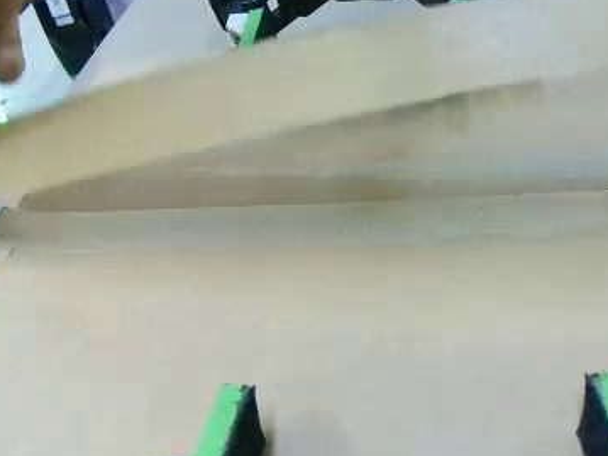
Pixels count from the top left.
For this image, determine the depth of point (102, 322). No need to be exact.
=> 8 inches
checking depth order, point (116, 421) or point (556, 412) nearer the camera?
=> point (556, 412)
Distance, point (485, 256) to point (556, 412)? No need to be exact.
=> 2 inches
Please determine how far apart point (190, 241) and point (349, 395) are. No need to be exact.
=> 3 inches
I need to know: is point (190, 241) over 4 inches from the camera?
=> yes
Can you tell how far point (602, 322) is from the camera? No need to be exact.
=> 6 inches
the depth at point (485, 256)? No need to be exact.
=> 8 inches
